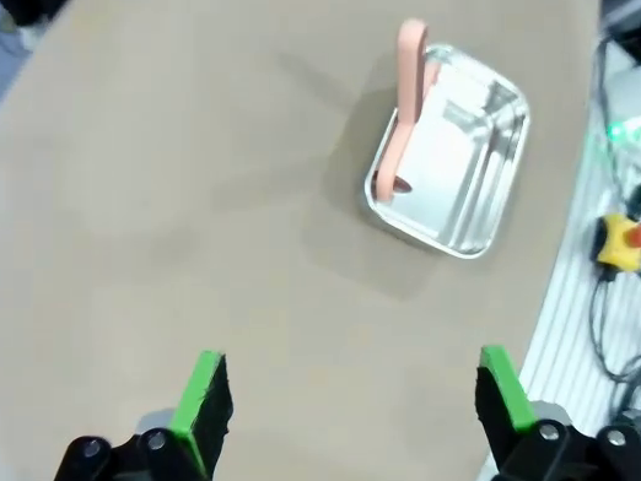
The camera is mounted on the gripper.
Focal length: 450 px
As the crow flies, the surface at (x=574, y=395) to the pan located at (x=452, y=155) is 47.5 centimetres.
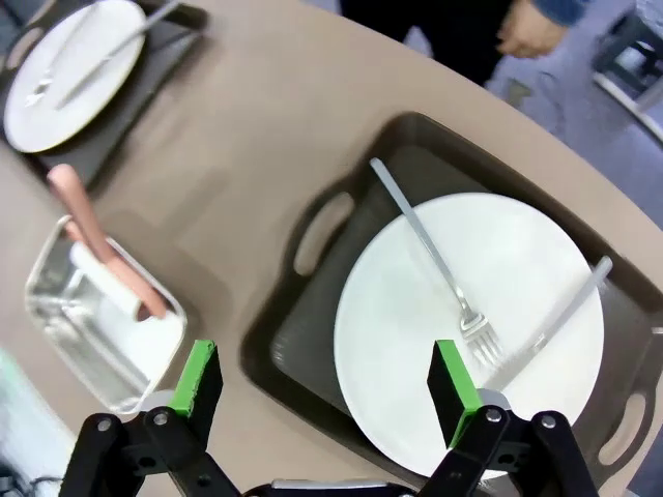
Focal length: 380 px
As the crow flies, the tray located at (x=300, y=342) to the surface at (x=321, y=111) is 23.4 centimetres.
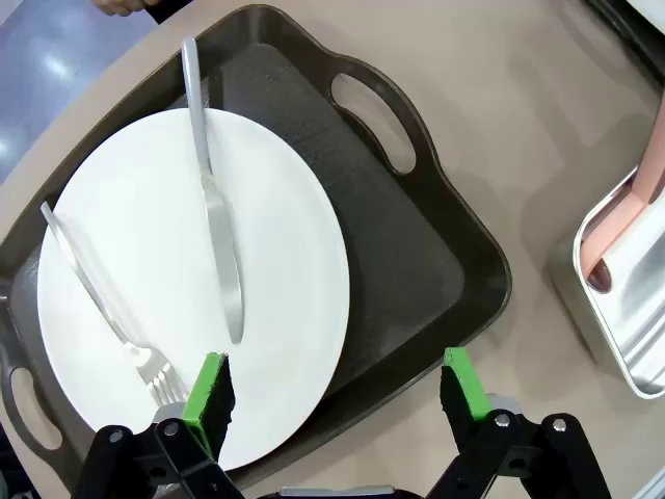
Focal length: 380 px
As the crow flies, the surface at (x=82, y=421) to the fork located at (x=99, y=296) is 12.3 centimetres.
